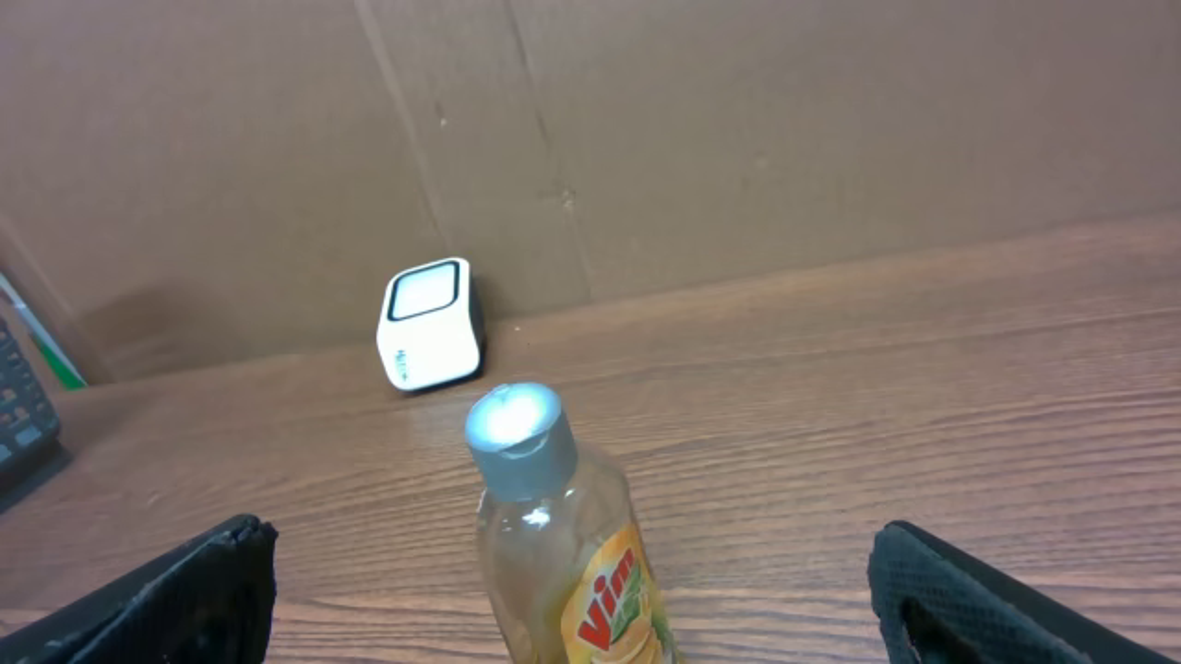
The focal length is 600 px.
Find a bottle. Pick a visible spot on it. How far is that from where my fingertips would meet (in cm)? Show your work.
Where the fingertips would meet: pixel (584, 549), depth ≈ 9.5 cm
Bottle: pixel (563, 561), depth ≈ 18.6 cm
Ahead = object depth - fingertip depth = 18.6 - 9.5 = 9.1 cm
Right of the fingertips ≈ -0.7 cm
Down from the fingertips ≈ 3.7 cm
Straight-line distance = √(ahead² + right² + down²) = √(9.1² + (-0.7)² + 3.7²) = 9.8 cm
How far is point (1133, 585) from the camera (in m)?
0.247
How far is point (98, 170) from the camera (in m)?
0.710
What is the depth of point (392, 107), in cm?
59.8
